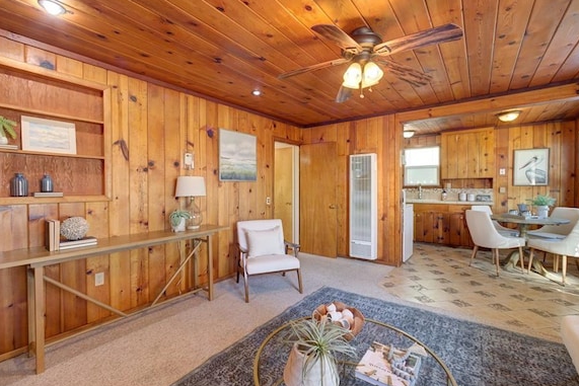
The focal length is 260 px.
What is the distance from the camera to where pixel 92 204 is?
2445 mm

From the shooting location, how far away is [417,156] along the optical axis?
6207 millimetres

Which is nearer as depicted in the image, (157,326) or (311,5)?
(311,5)

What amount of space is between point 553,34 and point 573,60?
745 mm

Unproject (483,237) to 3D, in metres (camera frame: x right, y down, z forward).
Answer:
(2.91, 0.67, 3.92)

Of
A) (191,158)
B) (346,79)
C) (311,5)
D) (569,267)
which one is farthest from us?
(569,267)

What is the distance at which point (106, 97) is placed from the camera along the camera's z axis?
2495 millimetres

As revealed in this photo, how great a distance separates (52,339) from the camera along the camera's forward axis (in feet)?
7.09

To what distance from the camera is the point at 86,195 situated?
2.45 metres

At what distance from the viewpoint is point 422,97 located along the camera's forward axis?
11.4ft

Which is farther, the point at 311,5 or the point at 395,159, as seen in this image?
the point at 395,159

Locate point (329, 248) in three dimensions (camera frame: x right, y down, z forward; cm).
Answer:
(71, 100, 471)

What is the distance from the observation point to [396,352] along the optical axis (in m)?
1.46

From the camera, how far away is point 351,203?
4.61 meters

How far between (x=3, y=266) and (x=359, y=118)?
4.49 meters

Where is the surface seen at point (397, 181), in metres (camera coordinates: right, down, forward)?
(1.73, -0.18, 4.16)

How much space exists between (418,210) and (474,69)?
145 inches

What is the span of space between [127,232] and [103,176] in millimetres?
596

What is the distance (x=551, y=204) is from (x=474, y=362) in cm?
340

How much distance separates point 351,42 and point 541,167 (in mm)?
5294

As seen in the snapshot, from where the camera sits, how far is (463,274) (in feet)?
12.4

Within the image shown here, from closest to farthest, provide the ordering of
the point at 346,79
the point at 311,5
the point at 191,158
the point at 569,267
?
1. the point at 311,5
2. the point at 346,79
3. the point at 191,158
4. the point at 569,267
